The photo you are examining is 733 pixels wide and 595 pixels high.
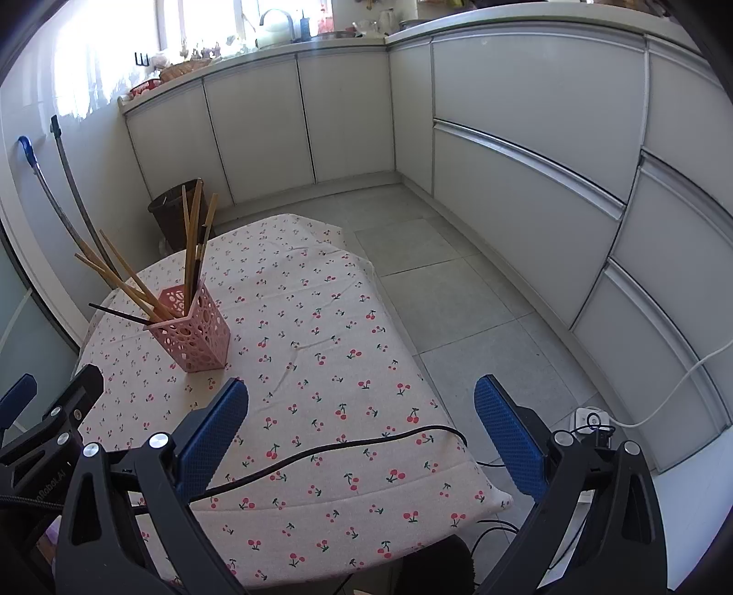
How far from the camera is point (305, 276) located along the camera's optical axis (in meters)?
0.47

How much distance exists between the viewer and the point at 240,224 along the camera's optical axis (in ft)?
4.05

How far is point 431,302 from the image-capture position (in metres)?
0.77

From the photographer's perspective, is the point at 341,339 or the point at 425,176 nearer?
the point at 341,339

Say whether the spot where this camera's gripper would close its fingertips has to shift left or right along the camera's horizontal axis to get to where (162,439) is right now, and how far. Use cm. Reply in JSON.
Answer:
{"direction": "left", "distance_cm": 5.9}

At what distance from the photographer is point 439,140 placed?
852mm

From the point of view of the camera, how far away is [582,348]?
0.53m

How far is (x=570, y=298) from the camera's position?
517 mm

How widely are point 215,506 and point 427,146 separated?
1.17 metres

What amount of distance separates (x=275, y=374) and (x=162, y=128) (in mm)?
1253

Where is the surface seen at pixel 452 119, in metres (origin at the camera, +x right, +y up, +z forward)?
(0.290, 0.586, 0.733)

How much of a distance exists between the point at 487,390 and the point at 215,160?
1.35 meters

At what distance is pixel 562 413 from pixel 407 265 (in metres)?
0.64

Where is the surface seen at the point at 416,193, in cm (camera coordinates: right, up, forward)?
(26.3, 52.5, 127.7)

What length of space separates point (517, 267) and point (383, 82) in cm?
100.8

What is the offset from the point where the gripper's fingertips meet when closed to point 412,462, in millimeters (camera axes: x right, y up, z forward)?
(48, -121, 114)

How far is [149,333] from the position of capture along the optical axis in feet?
1.32

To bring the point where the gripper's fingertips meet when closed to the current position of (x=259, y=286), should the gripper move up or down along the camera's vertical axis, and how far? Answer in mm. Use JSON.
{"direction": "up", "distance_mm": 64}

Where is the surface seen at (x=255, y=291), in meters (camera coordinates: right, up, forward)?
(-0.176, 0.019, 0.446)

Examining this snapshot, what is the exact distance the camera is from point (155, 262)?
1003 millimetres

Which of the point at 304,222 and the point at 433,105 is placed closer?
the point at 304,222

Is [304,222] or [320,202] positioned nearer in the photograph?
[304,222]

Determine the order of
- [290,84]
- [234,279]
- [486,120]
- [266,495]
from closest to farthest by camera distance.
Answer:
[266,495]
[234,279]
[486,120]
[290,84]

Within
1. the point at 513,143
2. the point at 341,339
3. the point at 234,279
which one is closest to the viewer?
the point at 341,339

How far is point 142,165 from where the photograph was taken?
2.947ft

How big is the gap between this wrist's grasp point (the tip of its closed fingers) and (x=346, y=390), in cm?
19.4

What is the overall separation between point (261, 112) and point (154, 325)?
3.627ft
